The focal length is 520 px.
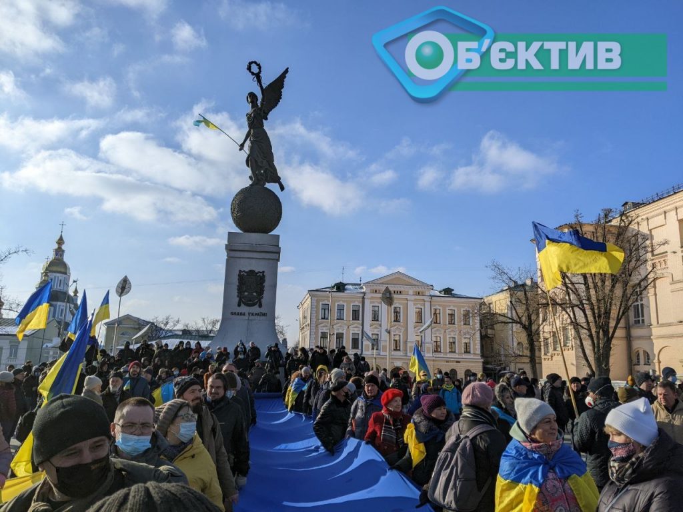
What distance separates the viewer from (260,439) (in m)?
11.6

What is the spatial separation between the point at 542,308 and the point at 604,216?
631 centimetres

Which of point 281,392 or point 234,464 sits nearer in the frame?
point 234,464

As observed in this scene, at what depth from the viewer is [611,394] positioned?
625 cm

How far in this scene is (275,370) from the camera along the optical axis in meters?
19.4

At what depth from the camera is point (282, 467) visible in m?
8.52

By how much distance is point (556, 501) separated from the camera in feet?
10.7

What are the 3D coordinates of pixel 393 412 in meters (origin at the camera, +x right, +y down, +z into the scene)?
(0.65, 1.98, 6.62)

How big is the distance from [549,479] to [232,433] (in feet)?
10.8

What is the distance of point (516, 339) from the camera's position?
60938 millimetres

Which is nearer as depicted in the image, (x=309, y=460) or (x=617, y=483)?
(x=617, y=483)

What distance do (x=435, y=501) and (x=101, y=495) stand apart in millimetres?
2527

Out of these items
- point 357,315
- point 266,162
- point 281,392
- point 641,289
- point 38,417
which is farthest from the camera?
point 357,315

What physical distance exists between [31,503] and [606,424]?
300 cm

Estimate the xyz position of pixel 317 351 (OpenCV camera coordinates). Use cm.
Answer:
(-85, 342, 1869)

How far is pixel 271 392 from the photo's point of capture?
18750 millimetres

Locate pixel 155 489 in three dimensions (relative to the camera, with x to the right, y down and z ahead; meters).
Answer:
(-0.44, 0.55, 1.23)

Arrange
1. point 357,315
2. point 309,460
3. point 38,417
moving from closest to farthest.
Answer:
point 38,417
point 309,460
point 357,315

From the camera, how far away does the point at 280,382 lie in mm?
19500

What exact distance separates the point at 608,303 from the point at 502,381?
975 inches

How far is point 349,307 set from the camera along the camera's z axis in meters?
64.2

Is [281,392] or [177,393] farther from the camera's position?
[281,392]

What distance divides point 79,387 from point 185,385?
8.47 meters
